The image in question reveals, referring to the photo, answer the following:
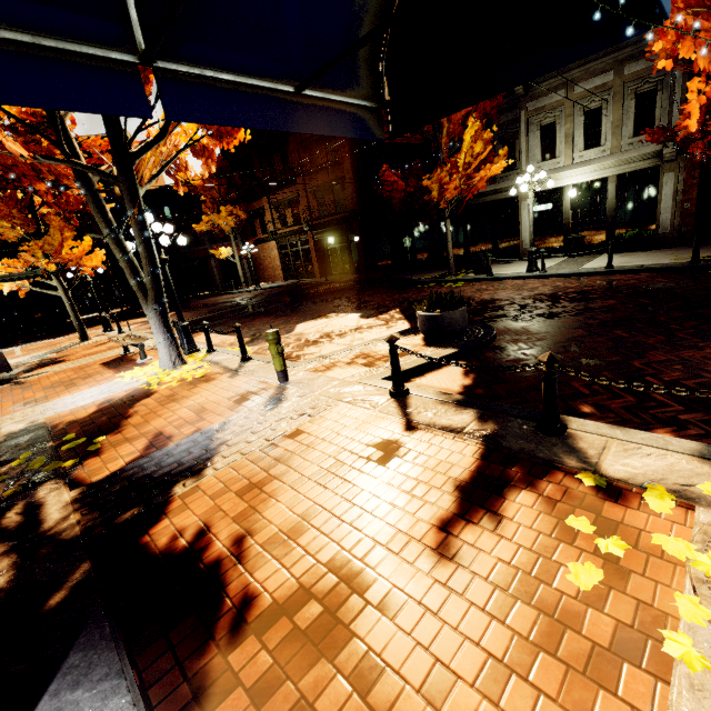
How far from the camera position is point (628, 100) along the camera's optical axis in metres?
13.0

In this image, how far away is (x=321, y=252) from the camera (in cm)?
2750

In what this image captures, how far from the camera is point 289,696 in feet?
6.08

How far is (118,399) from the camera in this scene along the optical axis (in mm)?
7148

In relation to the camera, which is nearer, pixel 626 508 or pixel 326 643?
pixel 326 643

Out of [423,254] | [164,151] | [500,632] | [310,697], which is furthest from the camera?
[423,254]

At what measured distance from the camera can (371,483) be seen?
3.34m

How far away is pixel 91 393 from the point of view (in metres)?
7.75

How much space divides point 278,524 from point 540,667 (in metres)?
2.03

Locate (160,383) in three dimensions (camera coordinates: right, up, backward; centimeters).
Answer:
(-421, -61, -767)

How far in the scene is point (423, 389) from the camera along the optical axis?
16.6 ft

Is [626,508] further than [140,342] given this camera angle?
No

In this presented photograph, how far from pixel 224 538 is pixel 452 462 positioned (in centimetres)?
216

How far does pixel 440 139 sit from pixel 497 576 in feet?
48.1

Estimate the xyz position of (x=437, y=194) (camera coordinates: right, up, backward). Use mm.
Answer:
(3271, 6431, -14242)

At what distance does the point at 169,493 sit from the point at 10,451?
379 centimetres

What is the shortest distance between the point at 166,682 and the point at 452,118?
51.8 feet

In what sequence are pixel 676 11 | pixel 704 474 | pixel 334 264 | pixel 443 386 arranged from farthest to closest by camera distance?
pixel 334 264 > pixel 443 386 > pixel 704 474 > pixel 676 11

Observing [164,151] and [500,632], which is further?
[164,151]

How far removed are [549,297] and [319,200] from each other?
20053mm

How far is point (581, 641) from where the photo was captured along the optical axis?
186cm

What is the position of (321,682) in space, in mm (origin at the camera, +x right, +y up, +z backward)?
(-180, -1734, -1884)

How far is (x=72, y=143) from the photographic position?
773cm
